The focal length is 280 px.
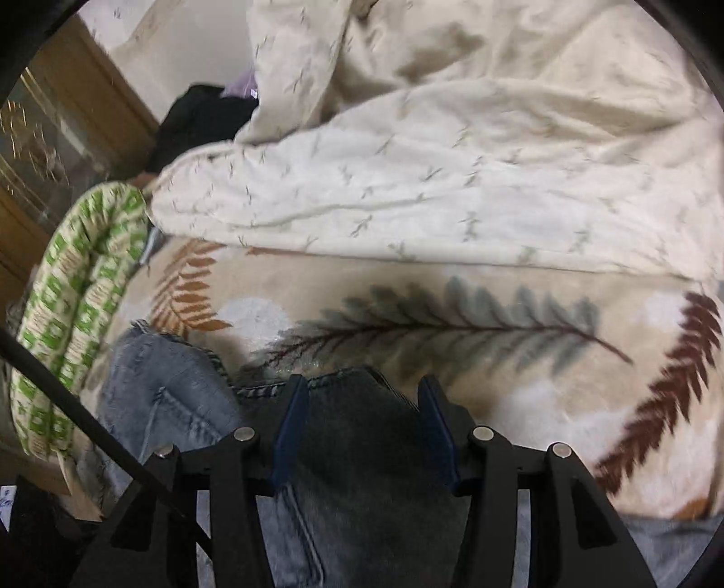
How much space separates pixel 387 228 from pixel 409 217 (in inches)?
0.68

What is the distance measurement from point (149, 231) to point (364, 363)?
1.356ft

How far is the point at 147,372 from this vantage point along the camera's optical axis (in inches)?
5.54

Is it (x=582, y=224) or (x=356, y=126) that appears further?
(x=356, y=126)

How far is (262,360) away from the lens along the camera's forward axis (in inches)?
7.35

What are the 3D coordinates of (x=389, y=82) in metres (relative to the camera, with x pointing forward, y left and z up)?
(0.192, -0.026, 0.211)

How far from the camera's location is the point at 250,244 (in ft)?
0.790

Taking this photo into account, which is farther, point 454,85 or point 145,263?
point 145,263

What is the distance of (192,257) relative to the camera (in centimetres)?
27.4

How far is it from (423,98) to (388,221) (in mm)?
122

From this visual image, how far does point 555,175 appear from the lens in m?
0.146

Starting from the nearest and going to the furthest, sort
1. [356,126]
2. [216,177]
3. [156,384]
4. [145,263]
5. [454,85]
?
[156,384] → [454,85] → [356,126] → [216,177] → [145,263]

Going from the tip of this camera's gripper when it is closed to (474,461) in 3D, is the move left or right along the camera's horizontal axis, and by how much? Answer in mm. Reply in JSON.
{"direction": "right", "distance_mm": 33}

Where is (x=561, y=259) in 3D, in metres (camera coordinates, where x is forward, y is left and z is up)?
(0.139, -0.125, 0.032)

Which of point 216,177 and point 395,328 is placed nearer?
point 395,328

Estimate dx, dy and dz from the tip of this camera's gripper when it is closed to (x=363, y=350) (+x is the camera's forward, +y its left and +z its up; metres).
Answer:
(0.038, 0.000, 0.012)

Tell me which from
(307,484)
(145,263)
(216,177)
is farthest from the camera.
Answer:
(145,263)

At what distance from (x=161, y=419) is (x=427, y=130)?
283mm

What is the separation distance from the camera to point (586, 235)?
0.132 metres

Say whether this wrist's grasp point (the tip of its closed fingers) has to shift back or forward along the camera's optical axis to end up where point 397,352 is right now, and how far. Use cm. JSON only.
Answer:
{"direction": "forward", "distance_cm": 3.1}

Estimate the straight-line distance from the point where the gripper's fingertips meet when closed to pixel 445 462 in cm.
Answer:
6.0

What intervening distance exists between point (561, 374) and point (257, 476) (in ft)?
0.502

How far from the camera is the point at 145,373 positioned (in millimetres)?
141

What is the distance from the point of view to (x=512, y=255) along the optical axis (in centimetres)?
15.1

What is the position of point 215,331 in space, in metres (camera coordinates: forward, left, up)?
(0.213, 0.124, -0.018)

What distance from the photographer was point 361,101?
0.716 ft

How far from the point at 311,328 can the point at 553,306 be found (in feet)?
0.516
